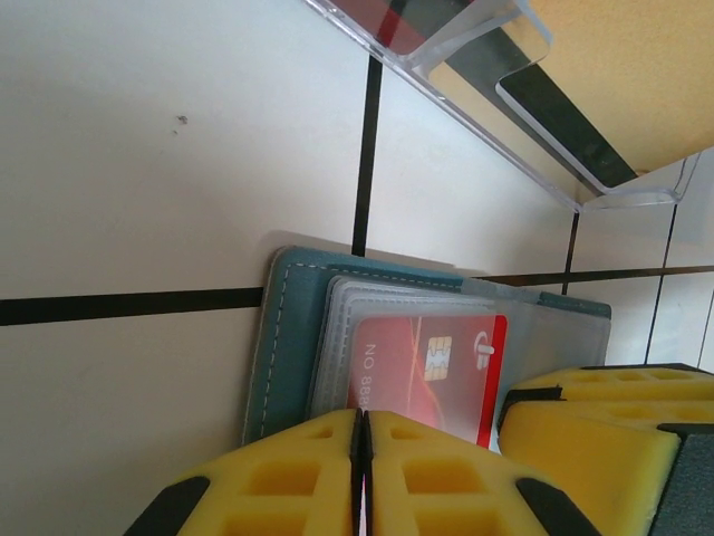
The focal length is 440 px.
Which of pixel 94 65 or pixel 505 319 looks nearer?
pixel 94 65

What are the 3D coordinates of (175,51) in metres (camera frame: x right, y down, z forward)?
(-0.030, -0.036, 0.072)

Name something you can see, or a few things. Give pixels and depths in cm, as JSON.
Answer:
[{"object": "open card holder", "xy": [292, 335], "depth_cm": 8.9}]

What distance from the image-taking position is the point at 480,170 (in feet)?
0.405

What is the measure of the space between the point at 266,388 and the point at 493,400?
0.227 ft

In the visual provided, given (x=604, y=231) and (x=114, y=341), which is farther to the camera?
(x=604, y=231)

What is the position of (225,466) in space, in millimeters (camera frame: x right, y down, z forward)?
(-20, 30, 67)

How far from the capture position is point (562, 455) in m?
0.108

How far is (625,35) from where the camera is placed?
0.302ft

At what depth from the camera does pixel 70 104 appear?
0.065m

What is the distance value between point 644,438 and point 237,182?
3.88 inches

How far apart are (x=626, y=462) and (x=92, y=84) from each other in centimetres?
12.4

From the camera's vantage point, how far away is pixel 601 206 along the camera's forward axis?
0.152 meters

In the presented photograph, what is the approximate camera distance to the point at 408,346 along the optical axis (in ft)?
0.333

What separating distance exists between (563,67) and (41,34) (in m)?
0.100

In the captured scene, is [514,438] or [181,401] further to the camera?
[514,438]

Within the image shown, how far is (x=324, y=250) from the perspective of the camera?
0.316 ft

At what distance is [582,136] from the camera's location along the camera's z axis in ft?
0.395
